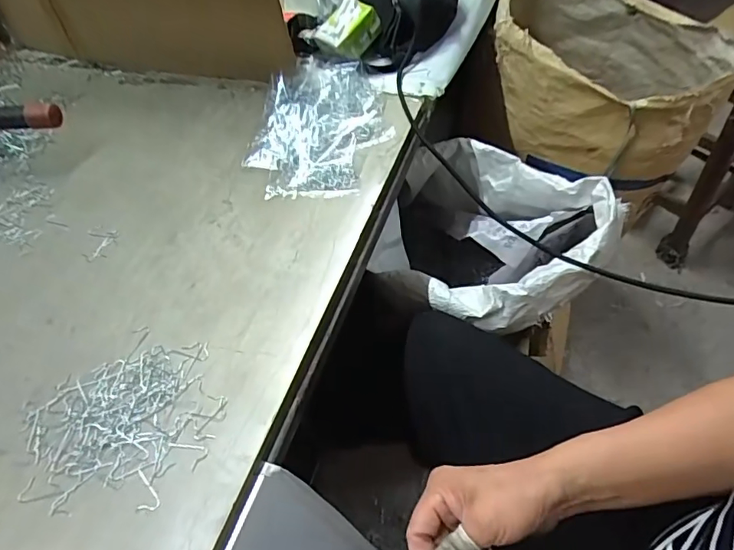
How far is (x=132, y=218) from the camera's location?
0.529 metres

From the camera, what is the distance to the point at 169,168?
58.7 cm

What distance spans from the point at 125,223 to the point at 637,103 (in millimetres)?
694

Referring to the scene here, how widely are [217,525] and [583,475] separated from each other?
0.832ft

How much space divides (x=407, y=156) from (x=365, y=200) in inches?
3.49

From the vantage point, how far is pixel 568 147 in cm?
82.9

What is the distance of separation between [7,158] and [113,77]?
0.193 meters

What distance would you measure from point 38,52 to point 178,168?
0.429 meters

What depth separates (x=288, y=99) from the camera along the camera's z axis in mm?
607

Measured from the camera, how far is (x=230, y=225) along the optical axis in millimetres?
508

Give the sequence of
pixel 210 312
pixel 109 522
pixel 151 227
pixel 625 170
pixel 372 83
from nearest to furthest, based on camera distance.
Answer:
pixel 109 522
pixel 210 312
pixel 151 227
pixel 372 83
pixel 625 170

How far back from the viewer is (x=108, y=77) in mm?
725

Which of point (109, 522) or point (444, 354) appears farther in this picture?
point (444, 354)

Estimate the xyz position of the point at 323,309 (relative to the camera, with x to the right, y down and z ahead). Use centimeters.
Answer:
(-3.7, 3.0, 43.4)

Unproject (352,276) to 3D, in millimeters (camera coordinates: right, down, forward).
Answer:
(-13, 1, 462)

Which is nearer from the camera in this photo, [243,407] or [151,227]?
[243,407]

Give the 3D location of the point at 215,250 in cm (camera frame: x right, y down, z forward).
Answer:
(-14.6, -2.4, 49.0)

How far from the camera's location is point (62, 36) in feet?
2.471

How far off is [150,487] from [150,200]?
312 mm

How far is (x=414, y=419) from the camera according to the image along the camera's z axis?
22.83 inches

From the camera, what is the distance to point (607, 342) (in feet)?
4.023

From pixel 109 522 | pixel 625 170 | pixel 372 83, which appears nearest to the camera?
pixel 109 522
